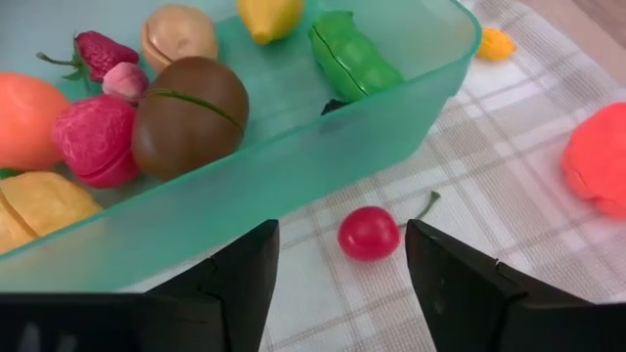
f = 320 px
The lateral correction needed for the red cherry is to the right.
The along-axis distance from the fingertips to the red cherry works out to 2 cm.
